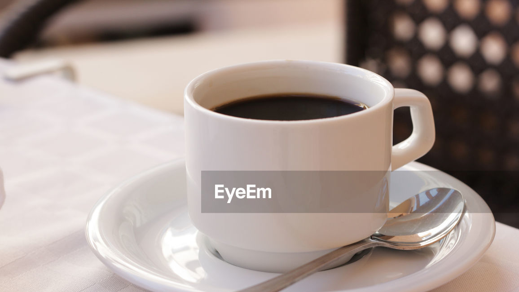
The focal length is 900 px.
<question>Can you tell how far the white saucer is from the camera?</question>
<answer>33.9 cm</answer>
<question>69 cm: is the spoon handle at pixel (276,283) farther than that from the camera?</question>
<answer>No</answer>
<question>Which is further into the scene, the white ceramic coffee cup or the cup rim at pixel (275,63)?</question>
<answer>The cup rim</answer>
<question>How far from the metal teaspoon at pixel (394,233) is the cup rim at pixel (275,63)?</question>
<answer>8.7 cm</answer>
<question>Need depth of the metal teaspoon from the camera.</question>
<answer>35.2 cm</answer>
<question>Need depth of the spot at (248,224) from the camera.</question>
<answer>32.7 cm</answer>
